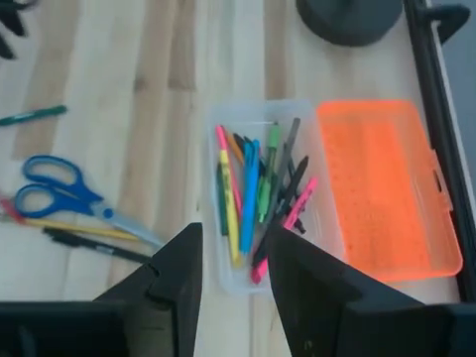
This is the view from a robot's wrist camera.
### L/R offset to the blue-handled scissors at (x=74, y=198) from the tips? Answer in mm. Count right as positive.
-158

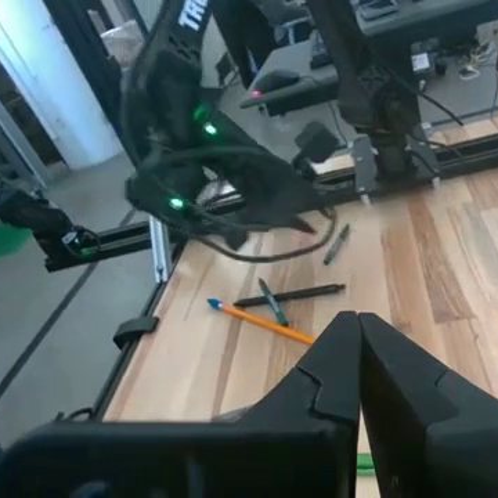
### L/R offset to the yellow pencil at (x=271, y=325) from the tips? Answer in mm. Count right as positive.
-59

